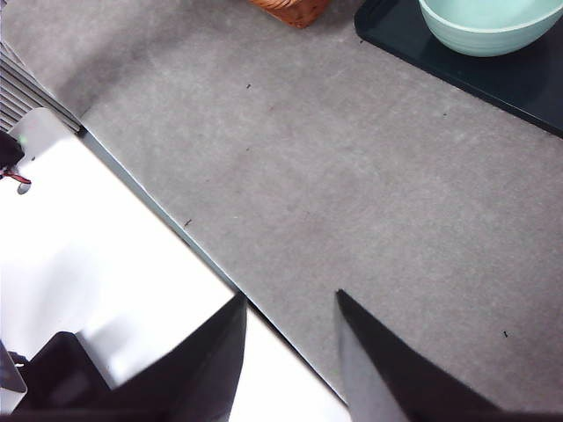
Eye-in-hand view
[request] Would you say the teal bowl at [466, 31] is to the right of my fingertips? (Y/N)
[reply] Y
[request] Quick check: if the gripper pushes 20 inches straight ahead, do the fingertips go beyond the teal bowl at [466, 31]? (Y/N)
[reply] Y
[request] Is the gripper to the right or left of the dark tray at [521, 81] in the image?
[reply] left
